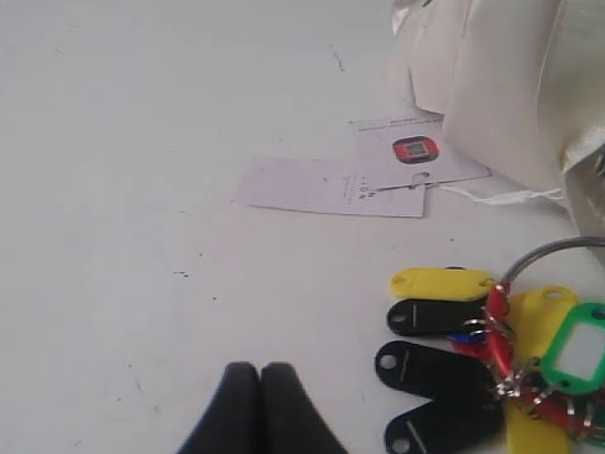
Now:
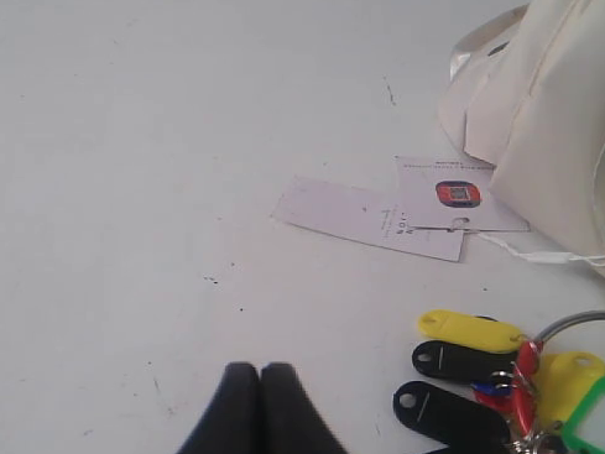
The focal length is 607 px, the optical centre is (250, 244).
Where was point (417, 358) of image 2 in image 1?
[392, 319]
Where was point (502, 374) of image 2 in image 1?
[474, 321]
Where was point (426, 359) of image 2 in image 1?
[400, 319]
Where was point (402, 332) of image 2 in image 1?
[375, 296]
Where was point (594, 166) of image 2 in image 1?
[535, 100]
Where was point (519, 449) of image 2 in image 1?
[501, 392]
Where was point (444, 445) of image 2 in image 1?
[429, 400]
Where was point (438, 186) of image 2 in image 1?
[395, 145]
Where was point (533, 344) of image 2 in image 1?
[500, 286]
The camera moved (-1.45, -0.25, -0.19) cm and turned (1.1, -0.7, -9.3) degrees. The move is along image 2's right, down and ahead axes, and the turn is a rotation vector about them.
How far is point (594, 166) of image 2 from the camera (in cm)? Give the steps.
In image 1: (535, 100)
Lens distortion: small
Without the rotation = (535, 100) rotated by (-1.1, 0.7, 9.3) degrees = (562, 160)
Parallax in x = 562 - 594 = -32 px
Pixels from centre = 562 - 250 = 312 px
Depth = (focal length · move right - pixels from centre · move ahead) / parallax = (607 · (-1.45) - 312 · (-0.19)) / (-32) = (-880.15 - (-59.28)) / (-32) = -820.87 / (-32) = 25.7 cm
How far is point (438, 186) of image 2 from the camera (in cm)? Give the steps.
In image 1: (395, 145)
Lens distortion: small
Without the rotation = (395, 145) rotated by (-1.1, 0.7, 9.3) degrees = (416, 182)
Parallax in x = 416 - 438 = -22 px
Pixels from centre = 416 - 250 = 166 px
Depth = (focal length · move right - pixels from centre · move ahead) / parallax = (607 · (-1.45) - 166 · (-0.19)) / (-22) = (-880.15 - (-31.54)) / (-22) = -848.61 / (-22) = 38.6 cm
